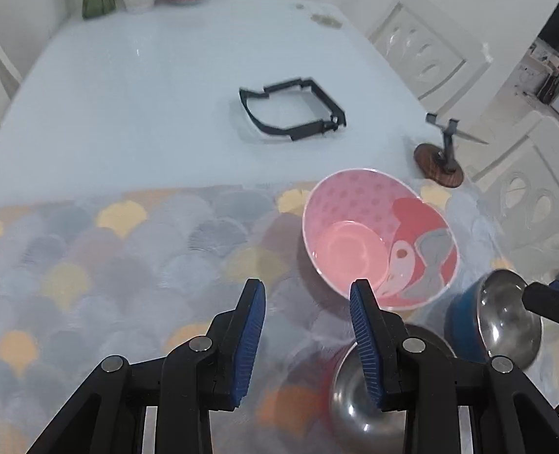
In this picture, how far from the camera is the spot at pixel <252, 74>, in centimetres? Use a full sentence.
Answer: In this image, the depth of the spot at pixel <252, 74> is roughly 45 cm.
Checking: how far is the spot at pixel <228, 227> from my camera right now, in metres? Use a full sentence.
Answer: The camera sees the spot at pixel <228, 227> at a depth of 0.30 m.
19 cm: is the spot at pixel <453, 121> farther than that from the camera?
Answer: yes
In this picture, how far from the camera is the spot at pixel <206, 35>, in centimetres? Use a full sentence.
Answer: In camera coordinates, the spot at pixel <206, 35> has a depth of 50 cm.
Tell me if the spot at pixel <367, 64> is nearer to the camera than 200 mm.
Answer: no
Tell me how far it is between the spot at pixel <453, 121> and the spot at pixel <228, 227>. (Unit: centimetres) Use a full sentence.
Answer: Taking depth into account, the spot at pixel <453, 121> and the spot at pixel <228, 227> are 38 cm apart.
